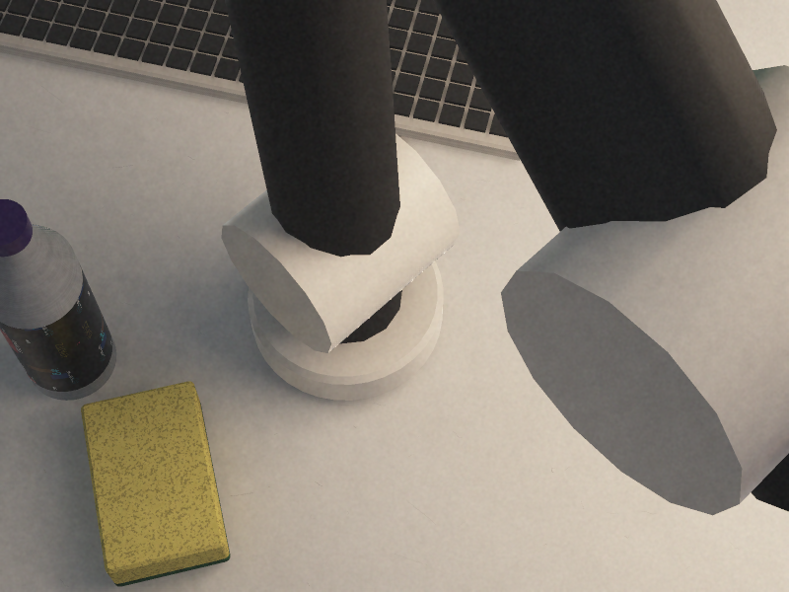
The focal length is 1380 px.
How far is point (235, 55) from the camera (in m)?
1.032
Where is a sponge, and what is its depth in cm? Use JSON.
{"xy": [154, 484], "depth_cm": 86.3}
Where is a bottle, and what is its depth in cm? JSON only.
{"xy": [50, 310], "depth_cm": 81.6}
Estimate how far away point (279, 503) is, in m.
0.894
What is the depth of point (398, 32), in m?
1.041
